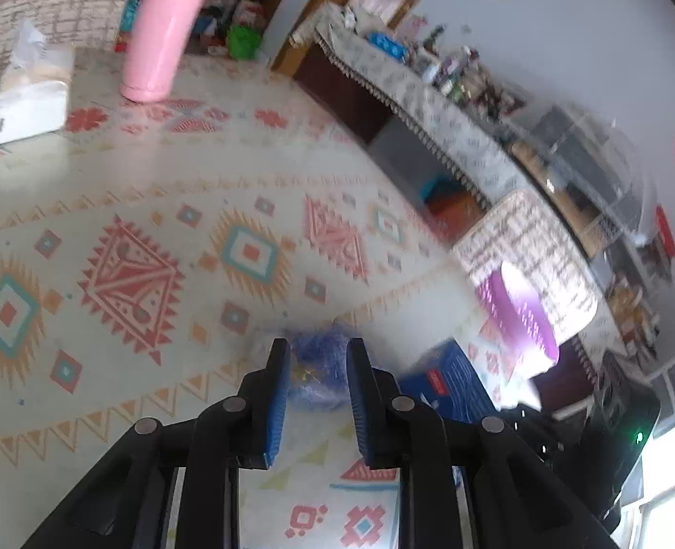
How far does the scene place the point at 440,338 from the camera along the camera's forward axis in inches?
11.21

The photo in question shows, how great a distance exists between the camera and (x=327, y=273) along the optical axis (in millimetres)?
249

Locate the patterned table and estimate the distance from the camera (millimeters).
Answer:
[129,199], 180 millimeters

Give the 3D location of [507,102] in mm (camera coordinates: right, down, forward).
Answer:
(856, -839, 1101)

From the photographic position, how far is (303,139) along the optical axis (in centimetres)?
36.9

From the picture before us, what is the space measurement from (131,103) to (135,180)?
5.81 inches

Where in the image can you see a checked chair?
(527, 249)

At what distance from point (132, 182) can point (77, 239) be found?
7.2 centimetres

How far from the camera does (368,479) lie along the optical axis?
16.2 centimetres

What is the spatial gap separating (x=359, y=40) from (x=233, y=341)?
4.809ft

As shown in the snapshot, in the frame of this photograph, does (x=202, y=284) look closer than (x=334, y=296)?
Yes

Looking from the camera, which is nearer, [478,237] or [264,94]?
[264,94]

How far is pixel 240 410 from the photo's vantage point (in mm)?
73

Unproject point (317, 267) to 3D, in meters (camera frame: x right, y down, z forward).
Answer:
(-0.017, -0.006, 0.247)

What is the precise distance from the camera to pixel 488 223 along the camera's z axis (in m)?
0.692

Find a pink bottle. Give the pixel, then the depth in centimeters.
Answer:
(160, 42), 19.3 centimeters

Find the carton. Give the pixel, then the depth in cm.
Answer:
(442,384), 18.0 cm

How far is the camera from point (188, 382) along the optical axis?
14.3 cm

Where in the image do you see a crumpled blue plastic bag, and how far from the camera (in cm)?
(318, 371), 18.3 cm

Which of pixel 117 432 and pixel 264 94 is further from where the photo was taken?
pixel 264 94

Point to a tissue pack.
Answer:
(27, 99)

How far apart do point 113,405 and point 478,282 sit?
79.5 centimetres

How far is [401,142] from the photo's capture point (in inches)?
66.60
